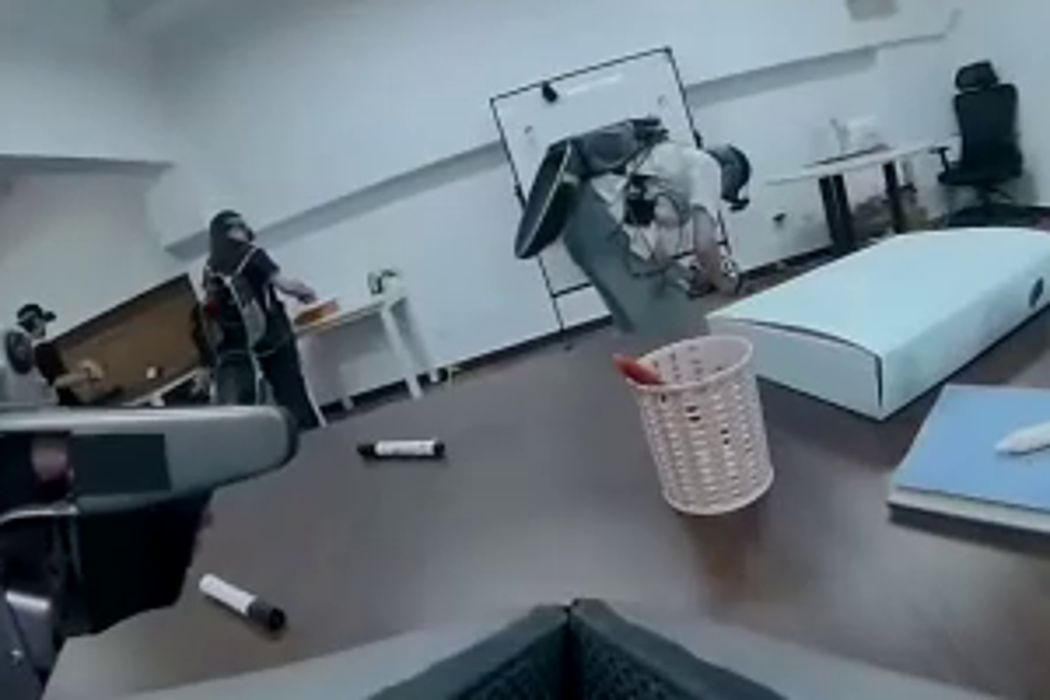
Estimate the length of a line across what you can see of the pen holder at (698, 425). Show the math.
True size ≈ 7.8 cm
Edges: (647, 444), (761, 409)
Size in pixels = sqrt((761 - 647)^2 + (444 - 409)^2) = 119 px
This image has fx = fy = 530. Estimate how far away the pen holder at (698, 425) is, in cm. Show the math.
Depth = focal length * true size / size in pixels = 530 * 7.8 / 119 = 34.7 cm
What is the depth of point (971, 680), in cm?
16.9
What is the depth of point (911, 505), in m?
0.280
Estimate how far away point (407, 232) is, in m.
3.462
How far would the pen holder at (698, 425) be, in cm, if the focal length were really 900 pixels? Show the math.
Depth = focal length * true size / size in pixels = 900 * 7.8 / 119 = 59.0 cm
